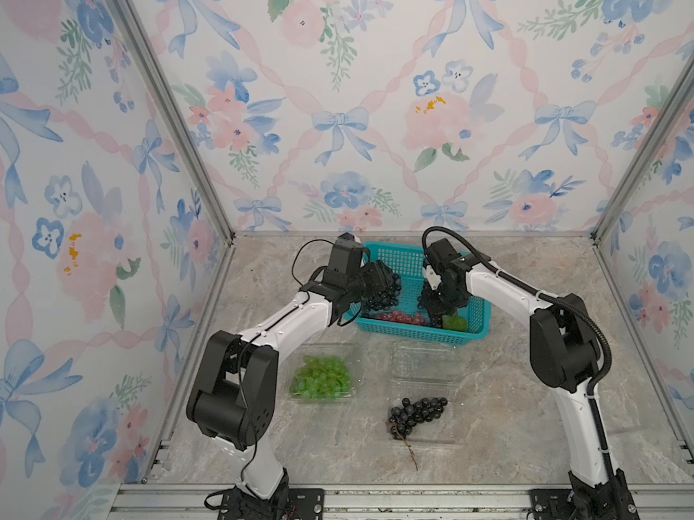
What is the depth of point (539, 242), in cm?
121.7
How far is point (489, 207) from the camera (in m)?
1.198
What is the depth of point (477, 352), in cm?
98.0
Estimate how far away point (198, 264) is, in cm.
110.5
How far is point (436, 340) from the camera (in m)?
0.971
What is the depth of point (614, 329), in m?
1.024
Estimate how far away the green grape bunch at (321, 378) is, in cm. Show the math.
True span ≈ 9.7 cm
Edges: (321, 355), (321, 400)
Apparent span = 400 - 355 = 45 px
Focal length ≈ 390 px
Depth = focal length * true span / apparent span = 390 * 9.7 / 45 = 84.1 cm
